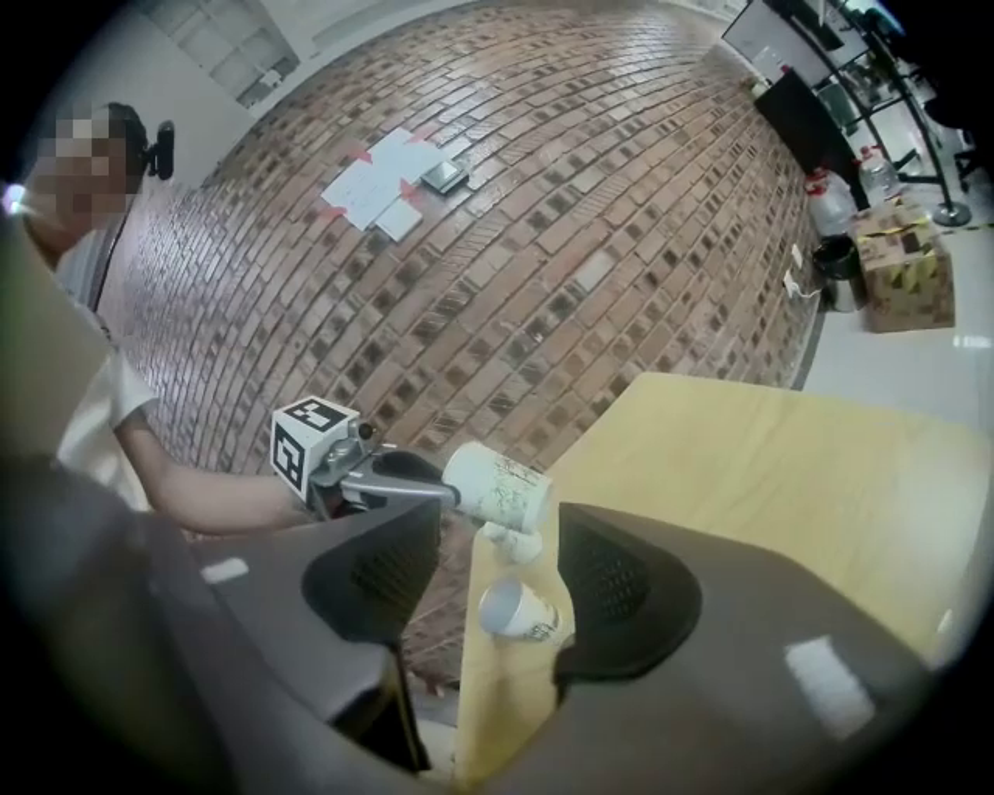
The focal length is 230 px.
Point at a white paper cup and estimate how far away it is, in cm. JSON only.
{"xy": [505, 492], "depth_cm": 19.3}
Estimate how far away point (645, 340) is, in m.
0.53
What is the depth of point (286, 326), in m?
0.49
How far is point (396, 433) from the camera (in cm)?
53.5
